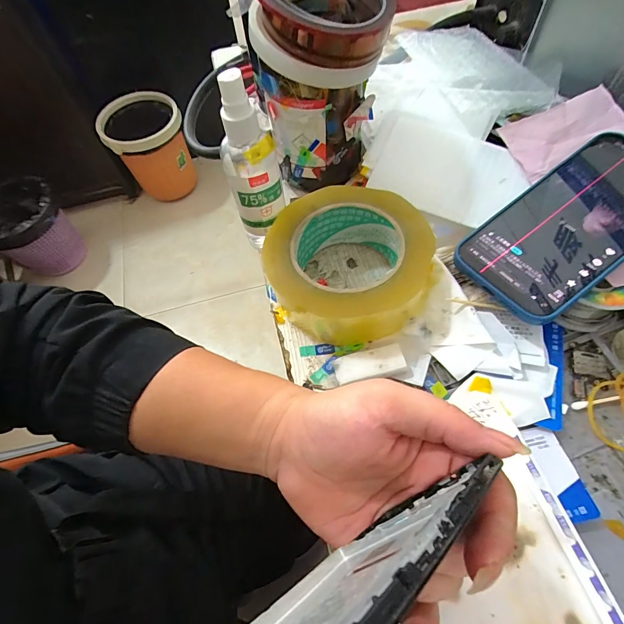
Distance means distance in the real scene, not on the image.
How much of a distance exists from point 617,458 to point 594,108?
27.7 centimetres

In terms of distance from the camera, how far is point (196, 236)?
131.7 cm

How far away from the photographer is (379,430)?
0.166 meters

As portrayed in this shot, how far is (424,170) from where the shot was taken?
0.958ft

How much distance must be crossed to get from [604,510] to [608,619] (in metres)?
0.054

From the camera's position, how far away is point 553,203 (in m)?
0.258

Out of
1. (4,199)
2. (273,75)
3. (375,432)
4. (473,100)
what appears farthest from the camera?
(4,199)

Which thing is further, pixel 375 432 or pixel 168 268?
pixel 168 268

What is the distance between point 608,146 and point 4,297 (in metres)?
0.441

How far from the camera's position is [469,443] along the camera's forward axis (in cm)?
15.5

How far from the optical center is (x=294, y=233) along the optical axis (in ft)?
0.864

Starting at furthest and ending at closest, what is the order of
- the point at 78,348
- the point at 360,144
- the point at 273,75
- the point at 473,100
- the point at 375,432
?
1. the point at 360,144
2. the point at 473,100
3. the point at 273,75
4. the point at 78,348
5. the point at 375,432

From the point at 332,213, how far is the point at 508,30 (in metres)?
0.317

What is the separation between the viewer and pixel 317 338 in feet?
0.897

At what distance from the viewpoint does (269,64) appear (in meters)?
0.241

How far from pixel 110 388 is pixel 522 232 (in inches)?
11.73

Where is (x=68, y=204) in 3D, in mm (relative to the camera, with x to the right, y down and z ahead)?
(-1010, -444, 1447)

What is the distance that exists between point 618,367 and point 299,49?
30.5 centimetres

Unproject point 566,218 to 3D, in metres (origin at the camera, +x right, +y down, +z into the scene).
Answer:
(0.183, -0.067, 0.251)

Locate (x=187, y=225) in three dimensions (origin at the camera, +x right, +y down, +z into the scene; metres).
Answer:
(-0.484, -0.338, 1.360)

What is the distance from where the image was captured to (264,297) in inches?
46.32

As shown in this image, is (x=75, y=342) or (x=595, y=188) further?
(x=595, y=188)

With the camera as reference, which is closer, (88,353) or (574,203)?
(88,353)
